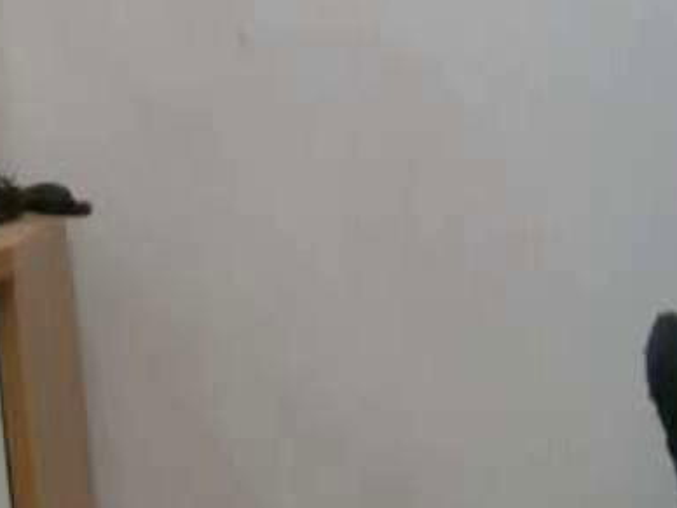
1. Estimate the true distance between the point at (468, 339) and the point at (110, 192). Give it in m. Just the number.
0.356
2. From where this photo was taken, how far away is the point at (468, 339)? Give it in m. Just the number.
0.844
3. How far from the camera would you say the point at (629, 372) is? Give it in m. Just the number.
0.885
4. Please determine how far apart the point at (376, 215) and the point at (517, 463) are. Give it in m. Just the number.
0.235
5. Quick one: depth of the point at (517, 463)? Give it in m. Just the number.
0.860
6. Please determine how far apart the point at (241, 23) and the point at (283, 98) are. Give it in m. Just the number.
0.063
